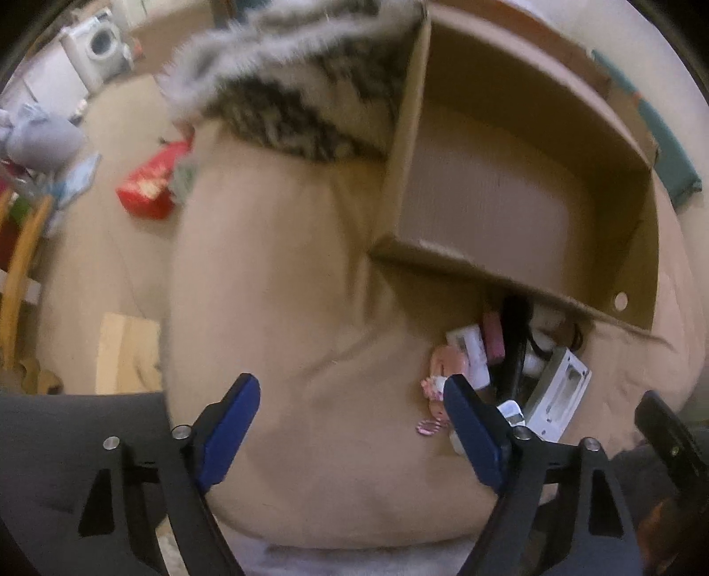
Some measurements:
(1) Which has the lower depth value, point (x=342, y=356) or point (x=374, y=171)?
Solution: point (x=342, y=356)
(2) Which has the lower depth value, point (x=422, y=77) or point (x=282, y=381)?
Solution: point (x=422, y=77)
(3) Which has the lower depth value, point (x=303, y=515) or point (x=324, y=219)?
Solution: point (x=303, y=515)
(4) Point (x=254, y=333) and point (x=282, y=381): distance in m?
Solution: roughly 0.041 m
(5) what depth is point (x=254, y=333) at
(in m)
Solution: roughly 0.191 m
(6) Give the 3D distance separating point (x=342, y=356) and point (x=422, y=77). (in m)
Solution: roughly 0.193 m
